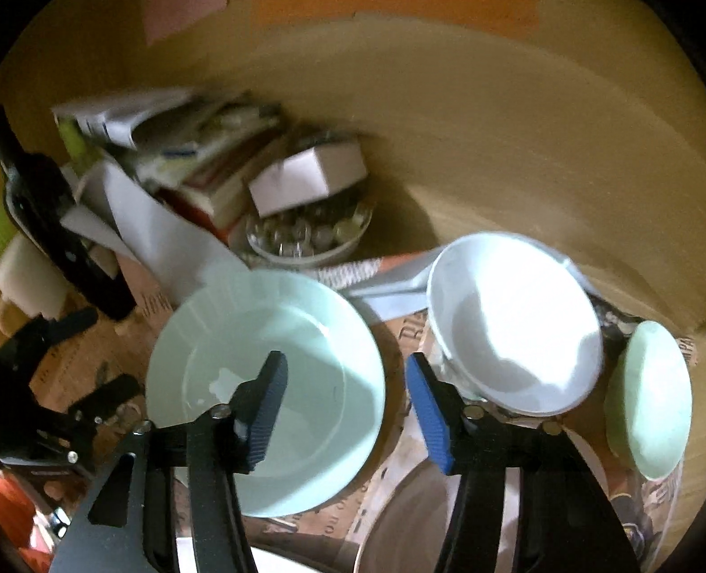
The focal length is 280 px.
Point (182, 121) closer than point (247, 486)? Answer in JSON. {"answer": false}
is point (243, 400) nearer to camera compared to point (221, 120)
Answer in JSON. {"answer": true}
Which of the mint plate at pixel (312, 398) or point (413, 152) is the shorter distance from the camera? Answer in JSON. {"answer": "mint plate at pixel (312, 398)"}
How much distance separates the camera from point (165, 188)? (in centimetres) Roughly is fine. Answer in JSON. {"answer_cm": 17}
